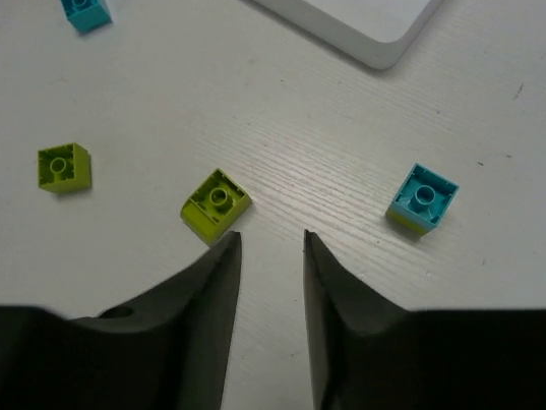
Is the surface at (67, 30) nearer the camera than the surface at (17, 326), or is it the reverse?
The surface at (17, 326).
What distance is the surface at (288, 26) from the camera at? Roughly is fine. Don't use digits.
Thirty-four centimetres.
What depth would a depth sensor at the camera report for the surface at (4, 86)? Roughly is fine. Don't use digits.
Thirty-seven centimetres.
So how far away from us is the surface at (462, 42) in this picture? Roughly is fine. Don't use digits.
Thirty-two centimetres.
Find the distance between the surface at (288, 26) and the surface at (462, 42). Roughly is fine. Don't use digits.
Fifteen centimetres.
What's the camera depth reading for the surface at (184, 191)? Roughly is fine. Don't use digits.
Thirty-two centimetres.
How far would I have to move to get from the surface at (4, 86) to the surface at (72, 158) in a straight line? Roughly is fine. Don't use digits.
Eleven centimetres.
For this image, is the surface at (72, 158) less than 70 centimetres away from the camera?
Yes.
